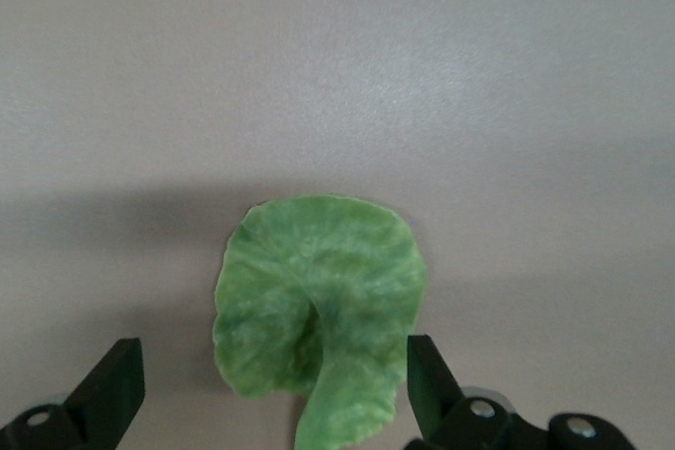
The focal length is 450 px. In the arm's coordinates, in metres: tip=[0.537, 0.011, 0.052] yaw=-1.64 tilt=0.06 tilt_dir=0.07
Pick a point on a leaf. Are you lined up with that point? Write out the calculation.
Leaf: at (317, 307)
Where the gripper would land: (282, 305)
Offset right in the image ≈ 0.016 m
Offset up in the image ≈ 0.000 m
Image right, in the arm's axes = (cos(yaw), sin(yaw)) = (cos(-1.64), sin(-1.64)) = (-0.069, -0.998)
Image up, in the arm's axes = (-sin(yaw), cos(yaw)) = (0.998, -0.069)
Move = offset right × image right + offset up × image up = 0.016 × (-0.069, -0.998) + 0.000 × (0.998, -0.069) = (-0.001, -0.016) m
New position = tip + move = (0.537, 0.011) + (-0.001, -0.016) = (0.536, -0.005) m
Distance to move = √((-0.001)² + (-0.016)²) = 0.016 m
Lined up (within 0.02 m)? 0.016 < 0.02, so yes
